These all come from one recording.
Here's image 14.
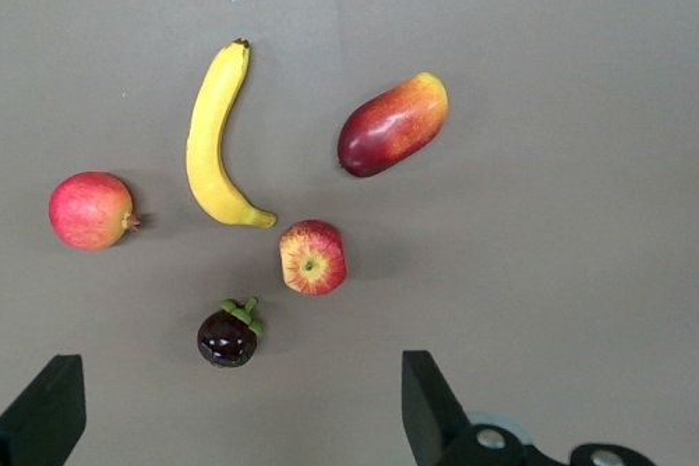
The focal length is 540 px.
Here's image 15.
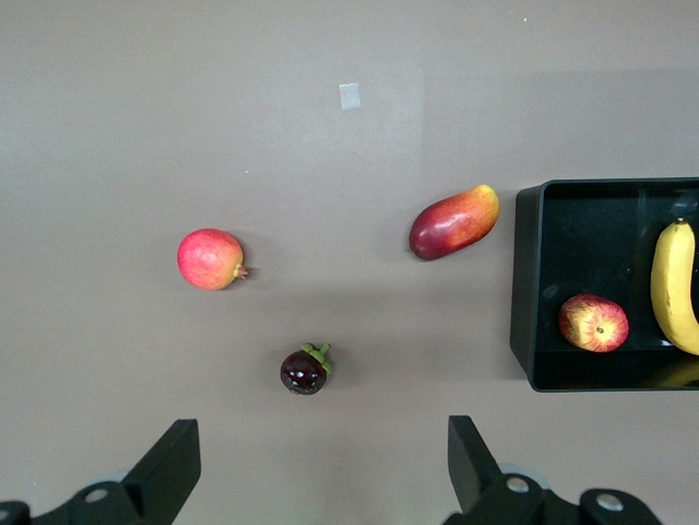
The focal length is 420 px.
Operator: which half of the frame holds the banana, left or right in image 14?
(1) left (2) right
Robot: (1)
